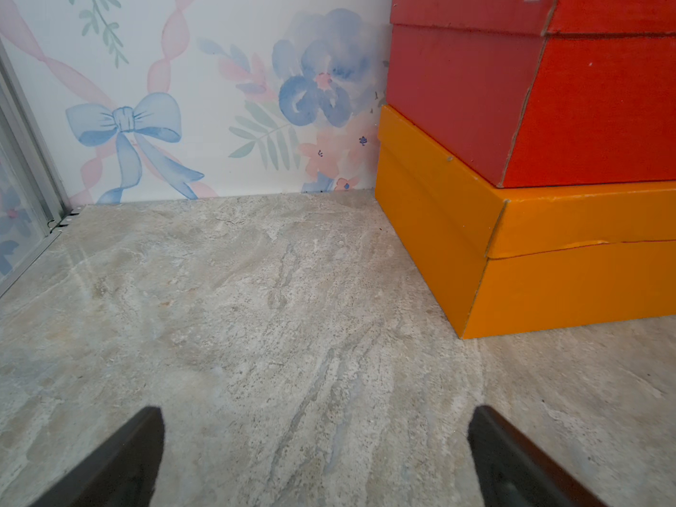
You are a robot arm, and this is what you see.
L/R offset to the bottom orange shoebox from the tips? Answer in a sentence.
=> The left/right gap between the gripper fingers and the bottom orange shoebox measures 149 millimetres right.
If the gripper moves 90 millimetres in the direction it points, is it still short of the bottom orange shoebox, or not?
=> Yes
